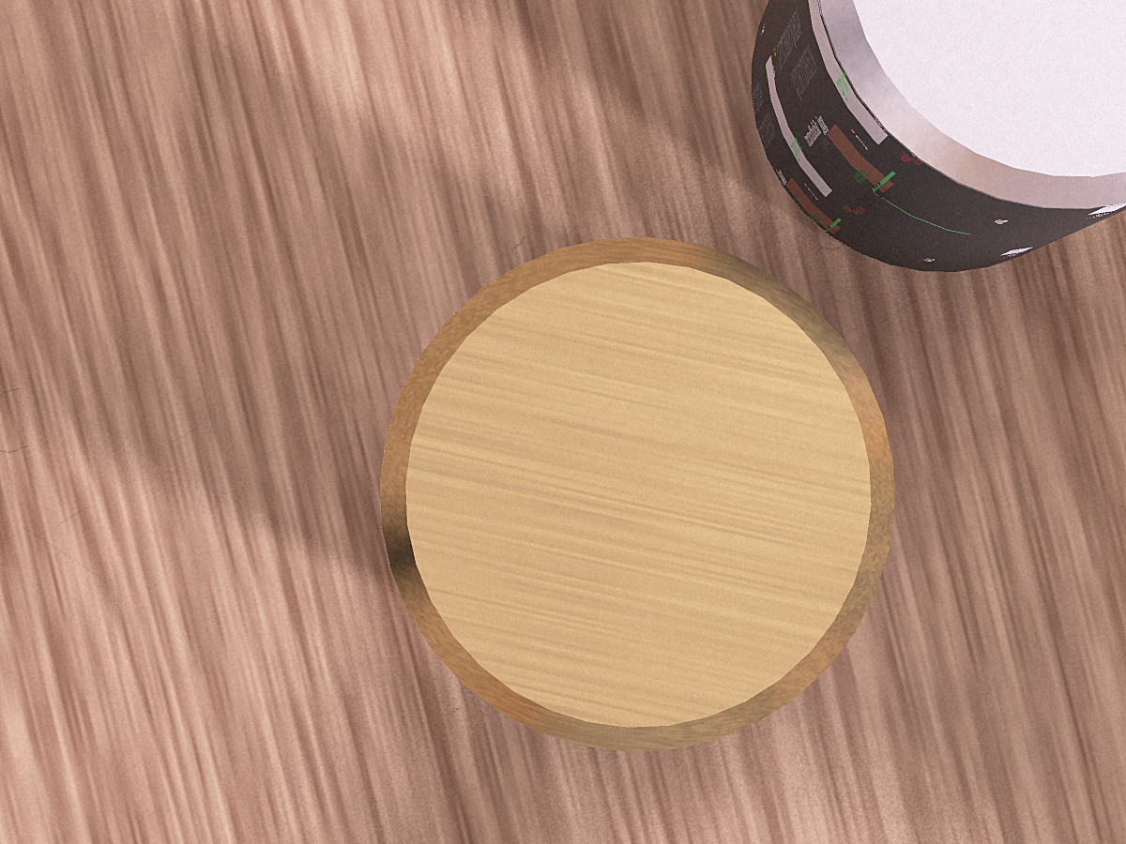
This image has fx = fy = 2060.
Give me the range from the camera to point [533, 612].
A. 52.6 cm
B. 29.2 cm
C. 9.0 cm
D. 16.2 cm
B. 29.2 cm
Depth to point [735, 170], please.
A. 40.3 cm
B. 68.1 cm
A. 40.3 cm
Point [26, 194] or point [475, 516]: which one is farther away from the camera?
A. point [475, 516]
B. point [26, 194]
B. point [26, 194]
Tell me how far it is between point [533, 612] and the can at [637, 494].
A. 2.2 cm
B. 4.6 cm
A. 2.2 cm
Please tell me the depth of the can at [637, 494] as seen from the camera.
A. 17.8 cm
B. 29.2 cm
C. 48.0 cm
B. 29.2 cm
